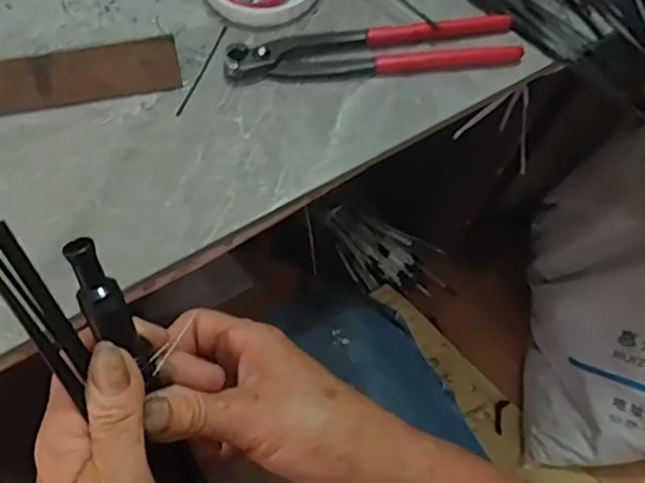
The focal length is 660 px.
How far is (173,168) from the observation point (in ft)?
1.367

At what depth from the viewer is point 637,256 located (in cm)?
98.4

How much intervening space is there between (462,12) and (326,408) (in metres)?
0.326

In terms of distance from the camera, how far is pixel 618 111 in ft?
2.847

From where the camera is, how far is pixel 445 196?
1004 mm

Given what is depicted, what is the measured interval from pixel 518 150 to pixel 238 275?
1.790 feet

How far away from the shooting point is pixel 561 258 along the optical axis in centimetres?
112.3

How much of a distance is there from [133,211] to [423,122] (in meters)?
0.199

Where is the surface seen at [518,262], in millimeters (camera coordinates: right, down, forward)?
(324, 34, 1194)

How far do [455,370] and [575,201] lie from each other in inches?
14.21

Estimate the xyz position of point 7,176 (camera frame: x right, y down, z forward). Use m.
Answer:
(-0.208, -0.042, 0.404)

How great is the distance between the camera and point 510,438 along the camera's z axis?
1.156m

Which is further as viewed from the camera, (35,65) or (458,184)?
(458,184)

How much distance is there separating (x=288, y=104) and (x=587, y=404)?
843mm

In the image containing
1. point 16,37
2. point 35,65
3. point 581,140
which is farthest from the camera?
point 581,140

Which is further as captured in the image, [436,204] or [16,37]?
[436,204]

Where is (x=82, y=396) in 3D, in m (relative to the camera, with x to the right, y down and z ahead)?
(-0.102, 0.065, 0.268)

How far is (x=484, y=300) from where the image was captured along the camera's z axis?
1223 millimetres

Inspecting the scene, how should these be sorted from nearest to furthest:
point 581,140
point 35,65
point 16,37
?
point 35,65
point 16,37
point 581,140

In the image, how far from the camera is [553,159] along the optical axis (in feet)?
3.389

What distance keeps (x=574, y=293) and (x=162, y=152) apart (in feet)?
2.618

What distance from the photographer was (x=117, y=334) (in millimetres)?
270
